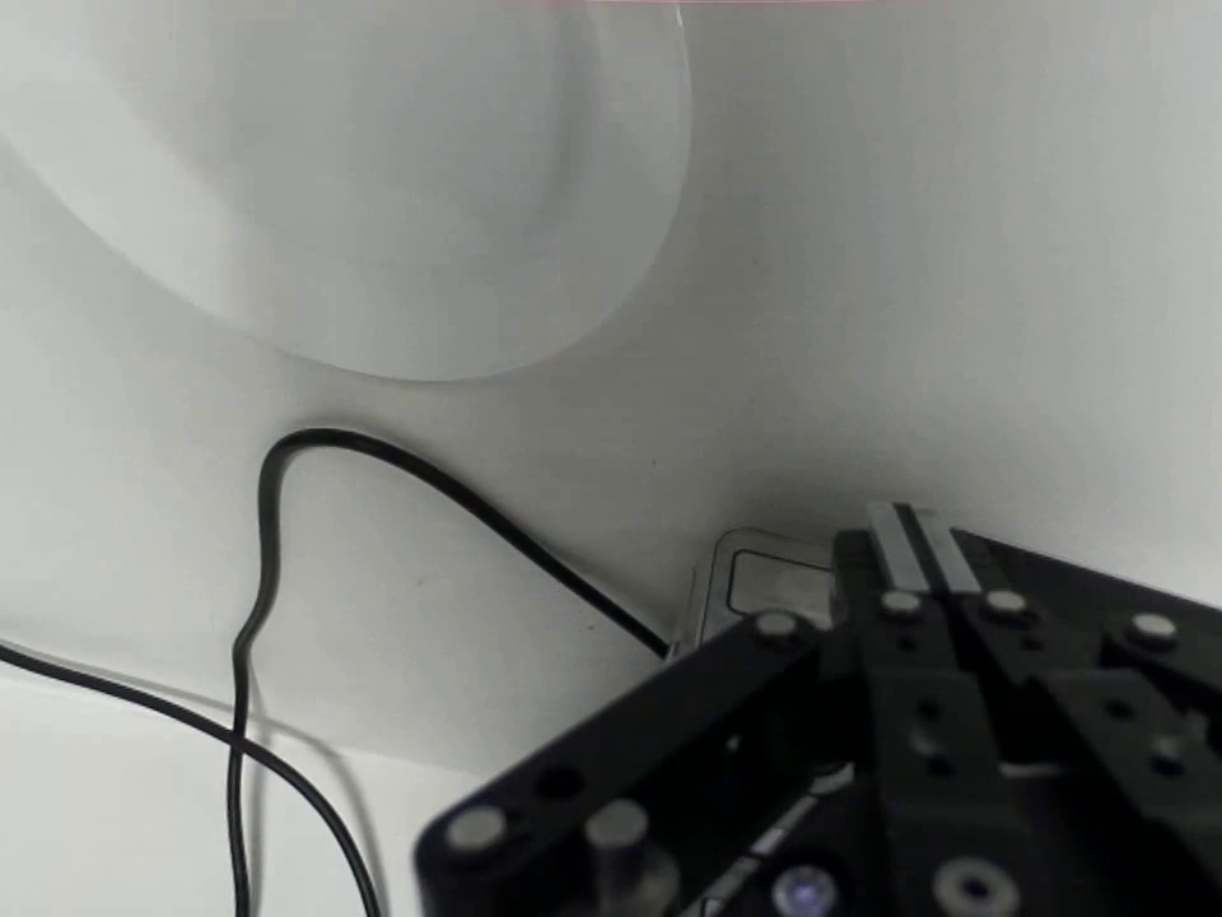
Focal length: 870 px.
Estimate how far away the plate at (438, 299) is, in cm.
24.8
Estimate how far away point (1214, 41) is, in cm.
20.0
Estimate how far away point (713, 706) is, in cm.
10.5
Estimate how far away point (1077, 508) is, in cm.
31.4
